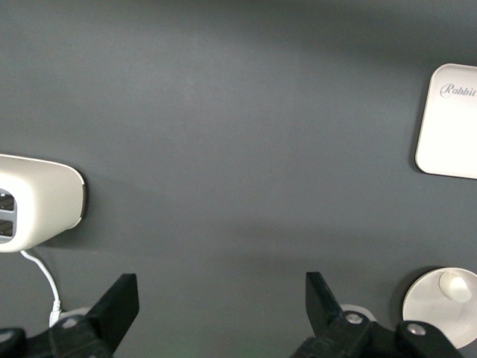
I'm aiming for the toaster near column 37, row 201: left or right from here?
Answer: left
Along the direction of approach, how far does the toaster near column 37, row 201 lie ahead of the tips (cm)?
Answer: 28.8
